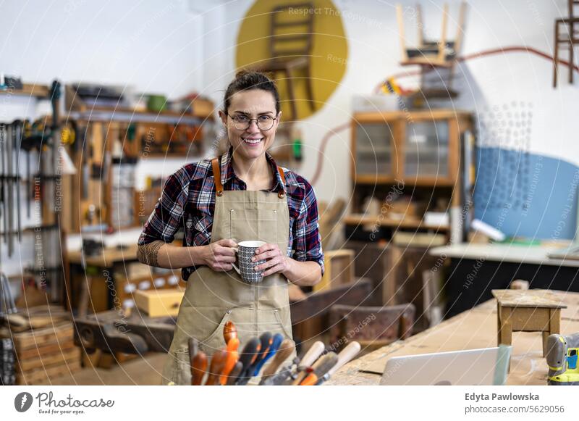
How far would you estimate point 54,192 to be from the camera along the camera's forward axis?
467cm

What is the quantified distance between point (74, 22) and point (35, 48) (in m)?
0.37

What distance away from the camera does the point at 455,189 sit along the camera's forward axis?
5023 mm

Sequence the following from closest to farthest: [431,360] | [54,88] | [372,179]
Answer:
[431,360], [54,88], [372,179]

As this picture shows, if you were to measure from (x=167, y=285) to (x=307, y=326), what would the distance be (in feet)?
5.09

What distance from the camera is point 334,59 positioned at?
5.79 m

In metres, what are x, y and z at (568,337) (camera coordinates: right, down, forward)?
(0.73, 0.33, 1.70)

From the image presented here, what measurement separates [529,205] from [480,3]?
1576 millimetres

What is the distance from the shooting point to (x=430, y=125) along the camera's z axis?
5047 millimetres

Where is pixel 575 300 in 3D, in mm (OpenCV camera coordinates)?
(1210, 379, 2738)

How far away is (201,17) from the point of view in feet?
20.4

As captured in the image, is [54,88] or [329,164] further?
[329,164]

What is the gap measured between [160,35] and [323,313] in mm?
2971

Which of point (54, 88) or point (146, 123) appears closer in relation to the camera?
point (54, 88)

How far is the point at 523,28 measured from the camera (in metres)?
4.85

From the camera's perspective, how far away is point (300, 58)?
5797mm

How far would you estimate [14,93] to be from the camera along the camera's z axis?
173 inches

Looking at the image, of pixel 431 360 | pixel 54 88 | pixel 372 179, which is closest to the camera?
pixel 431 360

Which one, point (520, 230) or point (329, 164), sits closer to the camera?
point (520, 230)

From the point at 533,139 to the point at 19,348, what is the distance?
389cm

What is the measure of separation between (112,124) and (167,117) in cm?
72

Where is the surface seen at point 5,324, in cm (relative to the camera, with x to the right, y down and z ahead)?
(-187, 75, 427)

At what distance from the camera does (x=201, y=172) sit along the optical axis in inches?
74.7
